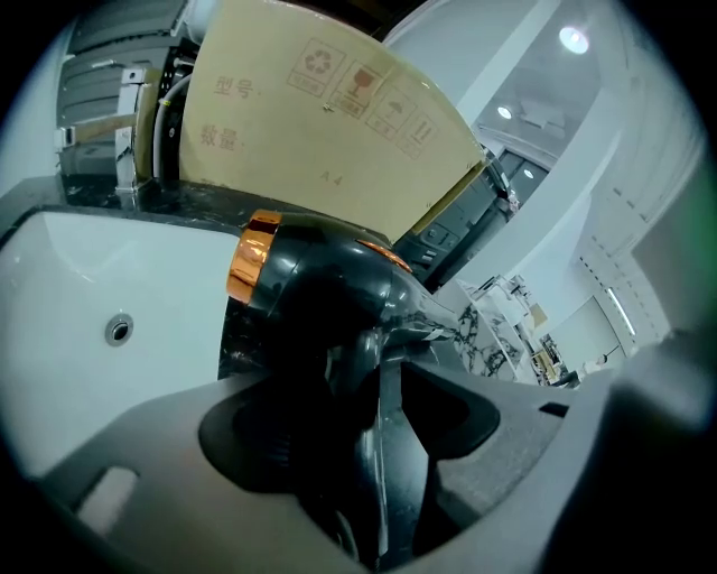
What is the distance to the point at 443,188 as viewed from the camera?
1.076 feet

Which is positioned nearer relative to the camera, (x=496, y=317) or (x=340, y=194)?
(x=340, y=194)

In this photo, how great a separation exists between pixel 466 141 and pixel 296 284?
38.8 cm

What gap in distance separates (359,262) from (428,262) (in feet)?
3.577

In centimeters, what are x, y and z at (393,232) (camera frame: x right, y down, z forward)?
(9.2, -13.5, 42.1)

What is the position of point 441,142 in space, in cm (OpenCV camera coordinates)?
(14.8, -25.2, 22.9)

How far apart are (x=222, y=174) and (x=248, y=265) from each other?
0.272 meters

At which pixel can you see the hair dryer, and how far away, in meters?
[325,292], 0.087 meters

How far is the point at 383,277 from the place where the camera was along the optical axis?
95 millimetres

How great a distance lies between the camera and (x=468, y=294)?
2.082 ft

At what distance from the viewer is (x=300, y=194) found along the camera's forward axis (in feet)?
0.898

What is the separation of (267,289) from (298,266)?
2.1 centimetres

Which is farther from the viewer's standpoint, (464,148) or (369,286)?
(464,148)

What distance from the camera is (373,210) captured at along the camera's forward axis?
1.117 ft

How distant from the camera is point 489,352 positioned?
510 millimetres

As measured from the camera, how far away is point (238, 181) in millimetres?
222

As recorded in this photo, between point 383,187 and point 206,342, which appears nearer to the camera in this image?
point 206,342

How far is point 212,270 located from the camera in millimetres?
140
